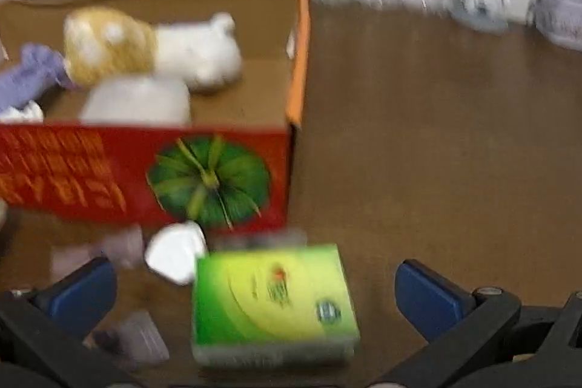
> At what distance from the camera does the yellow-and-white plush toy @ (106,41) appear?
~29.7 centimeters
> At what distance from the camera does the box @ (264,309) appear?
~17.6 centimeters
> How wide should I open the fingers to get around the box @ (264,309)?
~6.5 centimeters
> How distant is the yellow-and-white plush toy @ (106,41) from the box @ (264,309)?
~21.7 centimeters
